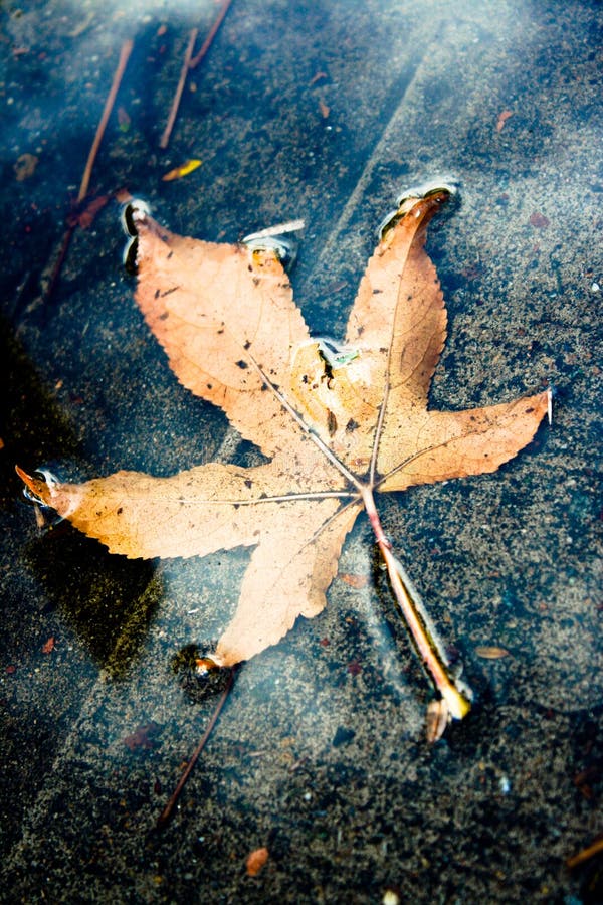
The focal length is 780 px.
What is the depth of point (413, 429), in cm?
17.3
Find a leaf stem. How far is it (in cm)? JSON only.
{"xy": [418, 620], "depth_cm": 16.8}
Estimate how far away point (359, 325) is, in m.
0.180
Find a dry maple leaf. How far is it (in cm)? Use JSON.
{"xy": [296, 425], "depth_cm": 17.8}
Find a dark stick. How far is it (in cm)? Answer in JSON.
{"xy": [89, 167], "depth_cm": 25.8}
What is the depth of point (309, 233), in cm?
22.0
